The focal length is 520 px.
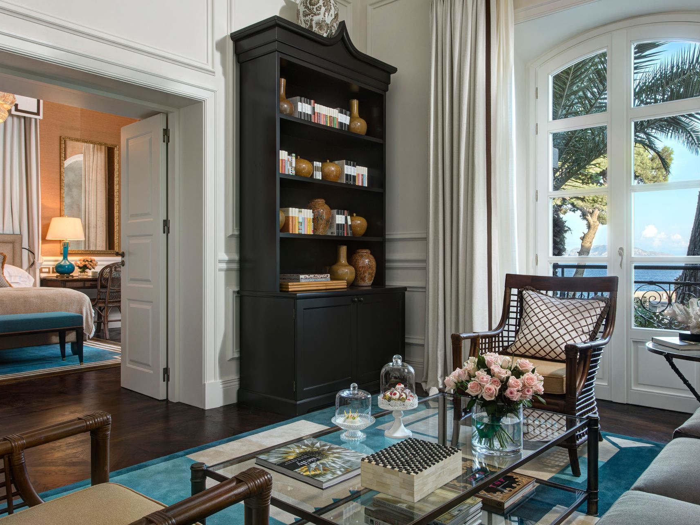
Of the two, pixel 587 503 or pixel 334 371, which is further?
pixel 334 371

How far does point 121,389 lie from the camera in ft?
13.6

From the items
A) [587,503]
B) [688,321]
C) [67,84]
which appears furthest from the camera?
[67,84]

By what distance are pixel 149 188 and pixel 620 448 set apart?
348 cm

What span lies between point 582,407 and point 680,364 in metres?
1.33

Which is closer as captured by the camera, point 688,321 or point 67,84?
point 688,321

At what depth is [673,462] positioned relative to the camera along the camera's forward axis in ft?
4.87

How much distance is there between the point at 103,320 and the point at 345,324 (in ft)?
14.8

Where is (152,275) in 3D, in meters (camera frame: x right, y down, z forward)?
(-1.44, 0.09, 3.87)

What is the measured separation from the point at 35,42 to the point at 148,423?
7.25 feet

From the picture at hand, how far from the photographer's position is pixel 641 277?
11.7 feet

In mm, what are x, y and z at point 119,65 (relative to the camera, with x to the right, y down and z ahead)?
(-1340, -1146, 3093)

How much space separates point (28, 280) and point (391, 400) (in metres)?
6.26

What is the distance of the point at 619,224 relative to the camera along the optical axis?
3.63 meters

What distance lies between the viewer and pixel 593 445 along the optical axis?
6.38 feet

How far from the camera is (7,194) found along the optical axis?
6951 mm

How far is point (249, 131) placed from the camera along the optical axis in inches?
144

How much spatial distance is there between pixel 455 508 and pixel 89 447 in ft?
7.02

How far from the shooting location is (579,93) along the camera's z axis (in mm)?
3867

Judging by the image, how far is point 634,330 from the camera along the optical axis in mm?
3563

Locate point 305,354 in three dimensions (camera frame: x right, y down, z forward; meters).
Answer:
(-0.29, 0.60, 3.40)

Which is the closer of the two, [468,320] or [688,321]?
[688,321]

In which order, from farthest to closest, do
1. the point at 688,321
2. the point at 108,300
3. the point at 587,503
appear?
the point at 108,300 > the point at 688,321 > the point at 587,503
